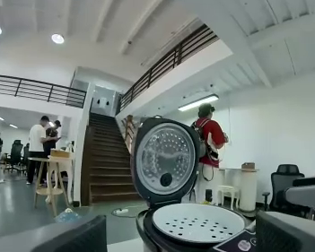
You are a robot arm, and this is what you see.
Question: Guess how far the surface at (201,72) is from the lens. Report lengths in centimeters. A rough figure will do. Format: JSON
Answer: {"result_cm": 221}

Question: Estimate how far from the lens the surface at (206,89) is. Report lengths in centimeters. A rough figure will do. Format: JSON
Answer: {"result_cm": 309}

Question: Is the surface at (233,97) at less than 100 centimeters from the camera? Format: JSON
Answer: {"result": false}

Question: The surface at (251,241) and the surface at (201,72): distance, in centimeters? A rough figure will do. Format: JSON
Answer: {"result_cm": 243}

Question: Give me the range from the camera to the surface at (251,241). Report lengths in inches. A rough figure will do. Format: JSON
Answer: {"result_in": 5}

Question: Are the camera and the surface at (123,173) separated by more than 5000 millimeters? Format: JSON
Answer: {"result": false}

